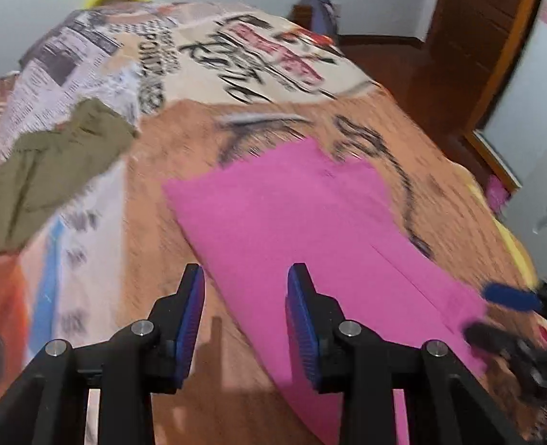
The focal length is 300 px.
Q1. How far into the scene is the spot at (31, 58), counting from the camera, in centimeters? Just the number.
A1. 42.3

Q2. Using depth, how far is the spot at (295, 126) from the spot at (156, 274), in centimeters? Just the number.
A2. 23.7

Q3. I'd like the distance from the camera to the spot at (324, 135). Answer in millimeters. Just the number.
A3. 354

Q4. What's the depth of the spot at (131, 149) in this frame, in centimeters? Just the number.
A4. 27.1

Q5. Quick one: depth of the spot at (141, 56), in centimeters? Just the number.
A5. 46.2

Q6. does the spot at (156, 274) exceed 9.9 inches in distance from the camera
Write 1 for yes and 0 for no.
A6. 0

